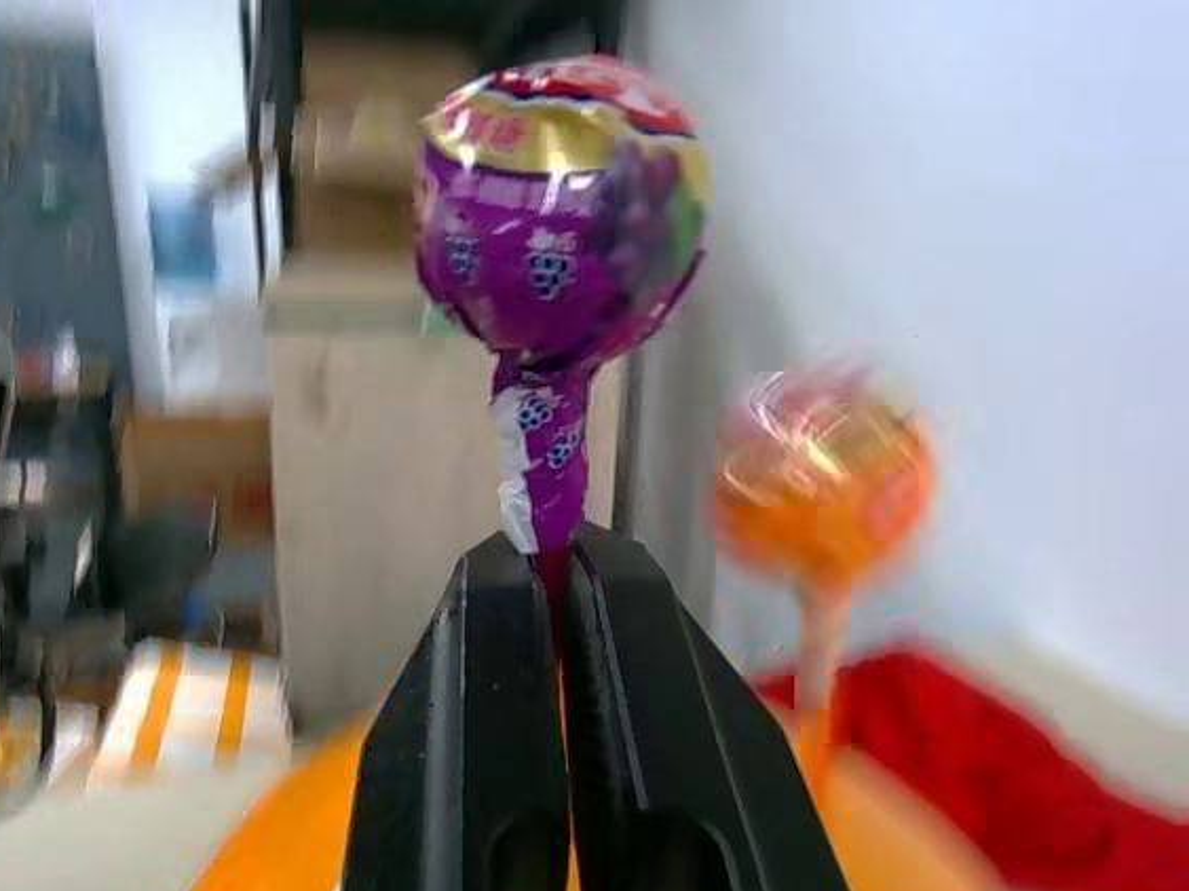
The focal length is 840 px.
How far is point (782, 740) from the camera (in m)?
0.064
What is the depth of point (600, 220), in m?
0.080
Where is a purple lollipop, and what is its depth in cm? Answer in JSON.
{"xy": [560, 199], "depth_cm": 7.9}
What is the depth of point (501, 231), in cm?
8.0
